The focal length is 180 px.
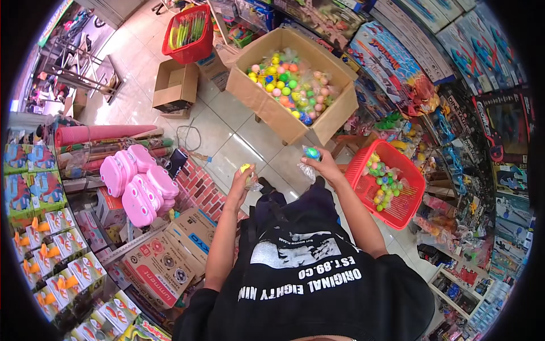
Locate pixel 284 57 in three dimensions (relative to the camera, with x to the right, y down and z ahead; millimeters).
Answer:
(53, -549, 720)

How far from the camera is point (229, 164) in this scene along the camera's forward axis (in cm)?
150.9

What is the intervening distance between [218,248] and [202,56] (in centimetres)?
105.2

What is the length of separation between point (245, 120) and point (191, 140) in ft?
1.76

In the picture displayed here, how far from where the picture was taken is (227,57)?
1.49 m

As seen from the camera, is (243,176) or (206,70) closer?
(243,176)

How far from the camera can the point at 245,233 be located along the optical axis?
0.52m

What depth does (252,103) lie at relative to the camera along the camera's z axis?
26.16 inches

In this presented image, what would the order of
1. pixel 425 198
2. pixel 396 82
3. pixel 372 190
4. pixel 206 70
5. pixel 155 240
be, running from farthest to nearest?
1. pixel 425 198
2. pixel 206 70
3. pixel 372 190
4. pixel 155 240
5. pixel 396 82

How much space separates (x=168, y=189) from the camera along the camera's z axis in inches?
34.79

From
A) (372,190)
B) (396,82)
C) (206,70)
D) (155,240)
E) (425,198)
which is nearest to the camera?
(396,82)

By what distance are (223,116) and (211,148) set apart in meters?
0.31

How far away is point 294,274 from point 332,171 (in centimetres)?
32.1

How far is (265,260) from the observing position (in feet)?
0.97

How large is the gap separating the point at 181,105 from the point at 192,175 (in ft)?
2.01

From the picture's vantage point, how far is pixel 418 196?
0.63 m

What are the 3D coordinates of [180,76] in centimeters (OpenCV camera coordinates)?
(-91.9, -94.1, 137.6)

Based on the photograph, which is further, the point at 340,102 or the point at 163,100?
the point at 163,100

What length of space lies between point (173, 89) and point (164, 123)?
1.627 feet

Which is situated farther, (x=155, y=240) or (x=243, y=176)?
(x=155, y=240)

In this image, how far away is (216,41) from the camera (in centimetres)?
135.3

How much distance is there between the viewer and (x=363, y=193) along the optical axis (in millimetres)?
847

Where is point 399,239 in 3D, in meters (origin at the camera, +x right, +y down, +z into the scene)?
(1.457, 0.780, 1.510)
